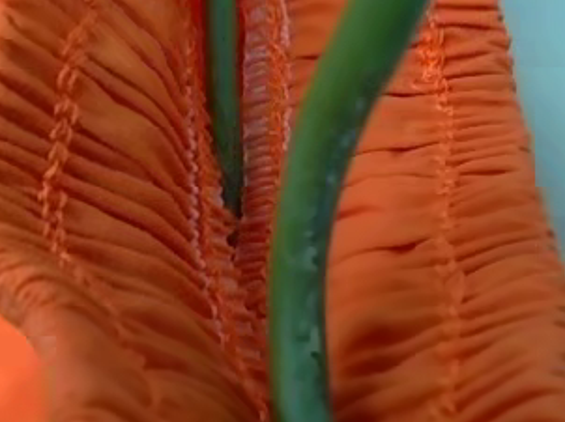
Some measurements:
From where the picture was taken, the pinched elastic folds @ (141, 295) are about 11.2 centimeters away.
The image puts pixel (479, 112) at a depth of 13.4 centimeters.
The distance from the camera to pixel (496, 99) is 13.5 centimeters.
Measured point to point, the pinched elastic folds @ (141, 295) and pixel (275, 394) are 2.5 centimeters apart.
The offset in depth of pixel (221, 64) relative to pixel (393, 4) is 3.7 centimeters.
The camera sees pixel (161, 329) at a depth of 10.9 centimeters.
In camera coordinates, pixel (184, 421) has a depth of 9.8 centimeters.
